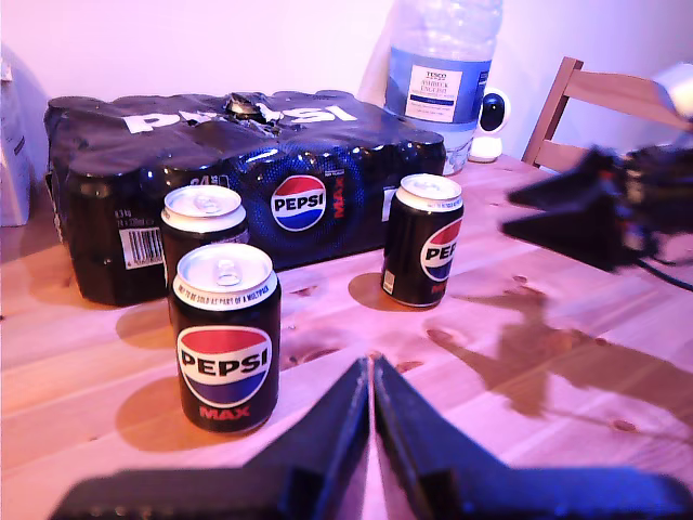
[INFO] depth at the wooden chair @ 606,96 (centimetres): 86.9
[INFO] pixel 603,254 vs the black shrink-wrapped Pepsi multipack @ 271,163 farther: black shrink-wrapped Pepsi multipack @ 271,163
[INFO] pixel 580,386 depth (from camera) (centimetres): 39.8
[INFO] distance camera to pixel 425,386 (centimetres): 38.0
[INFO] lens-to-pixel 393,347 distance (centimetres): 41.6
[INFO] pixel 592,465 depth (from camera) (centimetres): 33.1
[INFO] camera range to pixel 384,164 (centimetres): 51.8
